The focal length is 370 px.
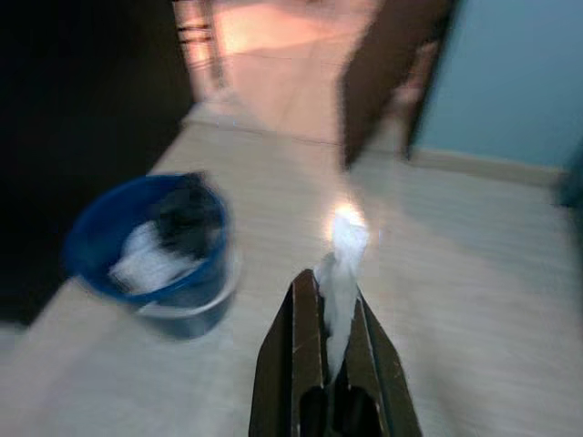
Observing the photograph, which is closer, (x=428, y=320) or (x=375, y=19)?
(x=428, y=320)

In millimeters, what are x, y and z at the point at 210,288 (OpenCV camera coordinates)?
(-155, 131, 688)

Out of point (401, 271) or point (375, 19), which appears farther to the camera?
point (375, 19)

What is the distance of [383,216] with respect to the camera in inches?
39.48

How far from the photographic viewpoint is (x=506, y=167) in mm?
1054

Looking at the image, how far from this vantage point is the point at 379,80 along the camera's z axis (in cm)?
96.8

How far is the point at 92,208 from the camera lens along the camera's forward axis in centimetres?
69.5

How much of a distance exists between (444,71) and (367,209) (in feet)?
1.292

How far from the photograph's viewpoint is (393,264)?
0.915 m

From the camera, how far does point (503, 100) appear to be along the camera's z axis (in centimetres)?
92.1

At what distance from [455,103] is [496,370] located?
649 mm

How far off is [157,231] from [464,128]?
2.713 ft

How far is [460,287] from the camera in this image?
88.5 centimetres

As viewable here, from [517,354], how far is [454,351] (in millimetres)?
146

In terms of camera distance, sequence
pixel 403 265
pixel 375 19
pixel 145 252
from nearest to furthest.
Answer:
pixel 145 252
pixel 403 265
pixel 375 19

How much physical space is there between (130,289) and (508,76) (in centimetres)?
97.5

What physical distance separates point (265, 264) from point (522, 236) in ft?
2.199

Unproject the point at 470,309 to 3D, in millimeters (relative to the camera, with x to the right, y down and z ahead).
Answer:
(409, 215, 860)

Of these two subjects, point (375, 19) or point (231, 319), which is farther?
point (375, 19)

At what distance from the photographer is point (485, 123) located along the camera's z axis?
0.977m

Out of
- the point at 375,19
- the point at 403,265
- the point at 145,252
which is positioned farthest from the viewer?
the point at 375,19

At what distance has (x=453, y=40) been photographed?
2.833ft

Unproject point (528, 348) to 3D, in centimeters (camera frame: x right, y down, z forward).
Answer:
(52.6, 29.4, 82.9)
